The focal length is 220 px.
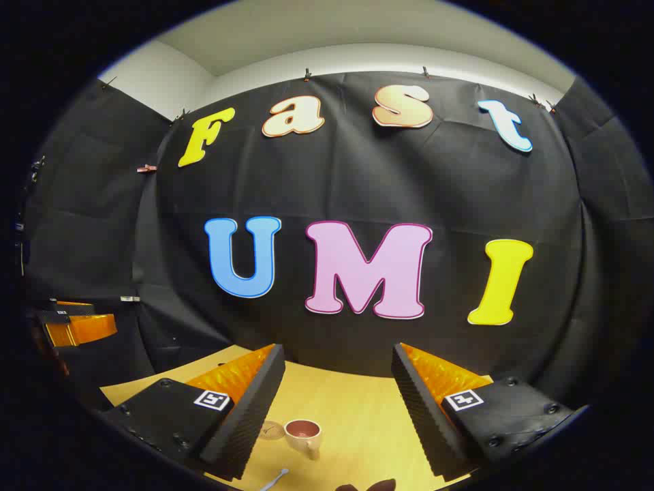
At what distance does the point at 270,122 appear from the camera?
2.216 feet

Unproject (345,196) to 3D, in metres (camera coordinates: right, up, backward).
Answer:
(0.050, 0.156, -0.601)

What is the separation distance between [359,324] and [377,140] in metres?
0.62

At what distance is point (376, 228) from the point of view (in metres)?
0.57

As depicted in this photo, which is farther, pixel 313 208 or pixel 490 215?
pixel 313 208

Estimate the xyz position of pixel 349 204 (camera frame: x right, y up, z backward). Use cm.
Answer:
(6.3, 13.0, -59.8)

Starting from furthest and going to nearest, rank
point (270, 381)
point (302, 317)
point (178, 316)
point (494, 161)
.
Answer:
point (178, 316)
point (302, 317)
point (494, 161)
point (270, 381)

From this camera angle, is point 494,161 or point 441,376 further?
point 494,161

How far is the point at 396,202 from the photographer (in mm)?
556

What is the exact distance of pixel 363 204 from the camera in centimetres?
58.5

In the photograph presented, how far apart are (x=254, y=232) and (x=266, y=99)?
62.7 cm

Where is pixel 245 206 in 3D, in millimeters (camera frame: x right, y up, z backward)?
(-278, 150, -703)

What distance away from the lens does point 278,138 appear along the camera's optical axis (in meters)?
0.66

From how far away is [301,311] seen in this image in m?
0.67

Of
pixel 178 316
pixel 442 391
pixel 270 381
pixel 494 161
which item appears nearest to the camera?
pixel 442 391

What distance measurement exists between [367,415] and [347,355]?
0.834ft

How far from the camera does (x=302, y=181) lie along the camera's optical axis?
2.099ft

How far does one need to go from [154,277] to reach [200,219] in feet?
1.35

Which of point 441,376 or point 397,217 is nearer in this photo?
point 441,376

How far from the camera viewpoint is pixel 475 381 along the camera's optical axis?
7.0 cm

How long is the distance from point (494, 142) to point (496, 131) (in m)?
0.06

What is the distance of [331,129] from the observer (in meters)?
0.60
